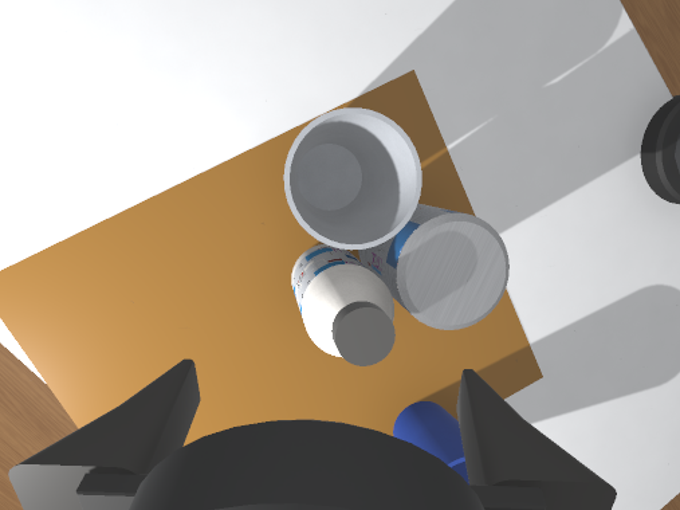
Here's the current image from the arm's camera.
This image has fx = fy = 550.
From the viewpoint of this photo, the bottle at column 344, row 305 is 282 millimetres away.
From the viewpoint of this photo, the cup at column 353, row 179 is 400 millimetres away.
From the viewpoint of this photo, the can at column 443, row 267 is 296 millimetres away.
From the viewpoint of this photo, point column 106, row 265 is 387 millimetres away.
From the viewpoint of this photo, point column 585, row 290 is 448 millimetres away.
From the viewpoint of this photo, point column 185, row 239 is 393 millimetres away.
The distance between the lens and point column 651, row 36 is 1255 millimetres.
